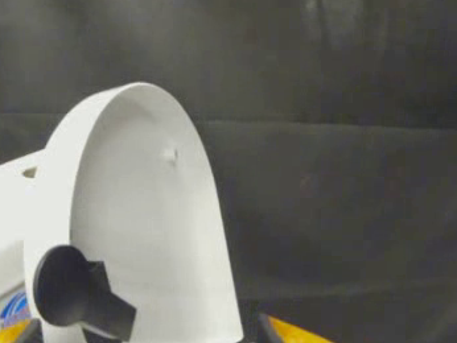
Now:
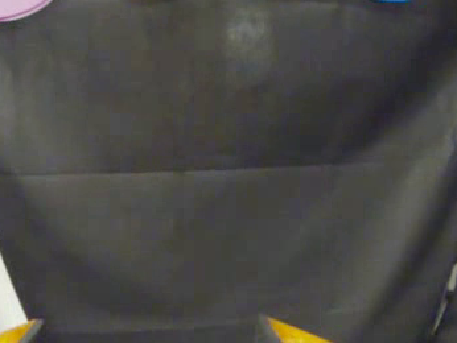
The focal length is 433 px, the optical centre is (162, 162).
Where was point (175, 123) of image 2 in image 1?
[371, 76]
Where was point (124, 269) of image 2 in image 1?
[300, 228]
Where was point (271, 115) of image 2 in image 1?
[452, 78]
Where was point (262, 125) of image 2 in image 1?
[444, 88]
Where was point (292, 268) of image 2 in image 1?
[447, 234]
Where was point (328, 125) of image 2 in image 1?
out of view
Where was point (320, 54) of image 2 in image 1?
out of view
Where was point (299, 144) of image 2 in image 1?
out of view
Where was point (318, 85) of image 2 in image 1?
out of view
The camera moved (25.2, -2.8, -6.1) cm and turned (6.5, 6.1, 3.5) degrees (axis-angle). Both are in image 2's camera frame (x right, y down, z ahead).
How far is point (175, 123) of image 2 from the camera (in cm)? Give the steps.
Match in image 1: (371, 76)
Lens distortion: too large to triangulate
Depth by eye ≈ 78.0 cm
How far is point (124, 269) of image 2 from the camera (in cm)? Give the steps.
Match in image 1: (300, 228)
Lens distortion: too large to triangulate
Depth by eye ≈ 80.8 cm
